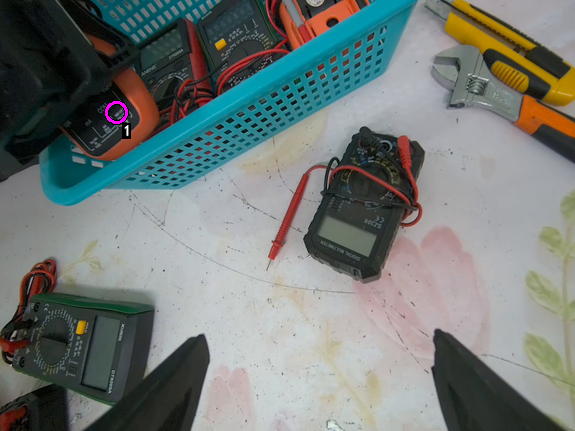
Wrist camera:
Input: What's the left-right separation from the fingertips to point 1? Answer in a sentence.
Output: The horizontal offset in the image from the tool tip to point 1 is 166 mm to the left.
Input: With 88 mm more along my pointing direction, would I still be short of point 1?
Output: Yes.
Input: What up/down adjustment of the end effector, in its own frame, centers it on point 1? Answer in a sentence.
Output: In the eye-in-hand camera, the up/down gap between the gripper's aim and point 1 is 68 mm up.
